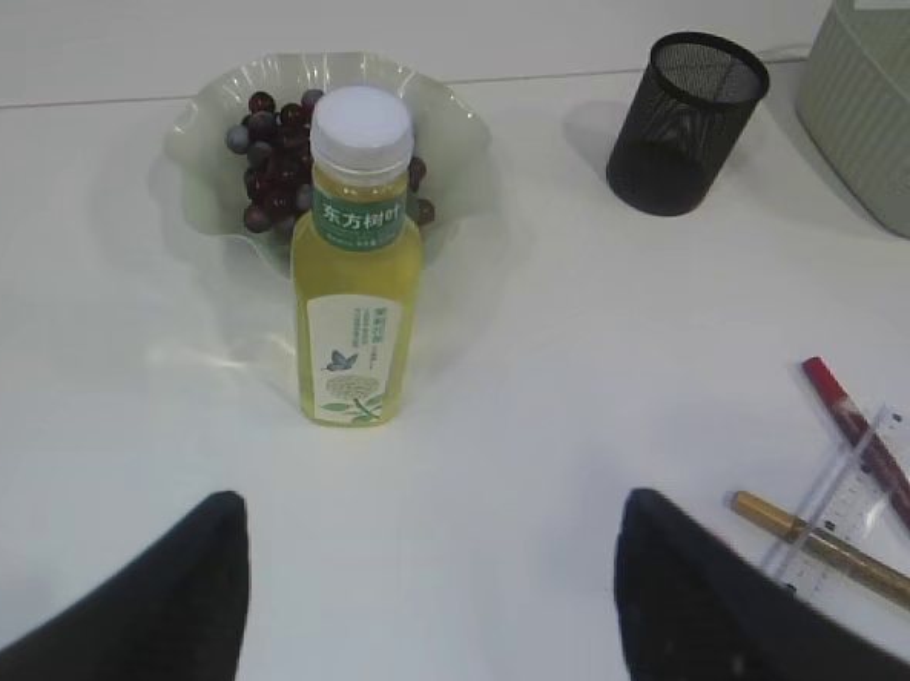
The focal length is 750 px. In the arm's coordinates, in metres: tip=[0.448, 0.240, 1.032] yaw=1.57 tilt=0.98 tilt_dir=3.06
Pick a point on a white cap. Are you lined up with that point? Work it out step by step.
White cap: pixel (362, 123)
Where the gripper would land if it went straight down: below the picture
Offset right in the picture ~ -0.017 m
Offset up in the picture ~ 0.194 m
Picture right, in the arm's axes = (cos(yaw), sin(yaw)) = (cos(1.57), sin(1.57)) = (0.001, 1.000)
Picture up, in the arm's axes = (-sin(yaw), cos(yaw)) = (-1.000, 0.001)
Move = offset right * picture right + offset up * picture up = -0.017 * (0.001, 1.000) + 0.194 * (-1.000, 0.001) = (-0.194, -0.017) m
Target = tip + move = (0.448, 0.240) + (-0.194, -0.017) = (0.254, 0.223) m
Length of the move = sqrt((-0.194)**2 + (-0.017)**2) = 0.195 m
Lined up (within 0.02 m)? 0.195 >= 0.02, so no
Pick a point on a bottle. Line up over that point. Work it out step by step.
Bottle: pixel (355, 259)
Where the gripper would land if it went straight down: below the picture
Offset right in the picture ~ -0.016 m
Offset up in the picture ~ 0.178 m
Picture right, in the arm's axes = (cos(yaw), sin(yaw)) = (cos(1.57), sin(1.57)) = (0.001, 1.000)
Picture up, in the arm's axes = (-sin(yaw), cos(yaw)) = (-1.000, 0.001)
Move = offset right * picture right + offset up * picture up = -0.016 * (0.001, 1.000) + 0.178 * (-1.000, 0.001) = (-0.178, -0.016) m
Target = tip + move = (0.448, 0.240) + (-0.178, -0.016) = (0.270, 0.224) m
Length of the move = sqrt((-0.178)**2 + (-0.016)**2) = 0.179 m
Lined up before the move (within 0.02 m)? 0.179 >= 0.02, so no
